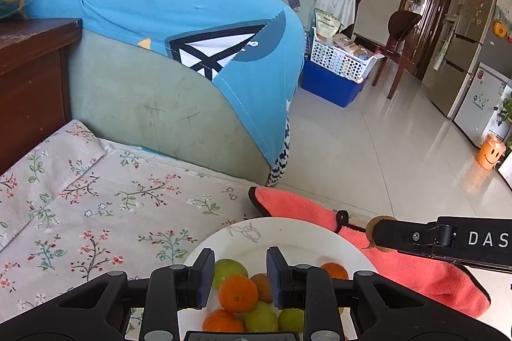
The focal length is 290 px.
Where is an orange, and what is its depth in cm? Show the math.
Position in the image: (239, 293)
Edge pixels: (218, 294), (258, 294)
Apparent size = 258 − 218 = 40 px
Physical size ≈ 3.0 cm
Depth = focal length × physical size ÷ apparent size = 290 × 3.0 ÷ 40 = 21.8 cm
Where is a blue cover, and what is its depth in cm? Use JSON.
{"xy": [237, 35], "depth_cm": 27.8}
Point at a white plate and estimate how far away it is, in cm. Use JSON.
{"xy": [302, 242], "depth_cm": 28.9}
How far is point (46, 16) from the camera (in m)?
0.286
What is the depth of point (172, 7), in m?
0.268
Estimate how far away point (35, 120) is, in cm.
29.0
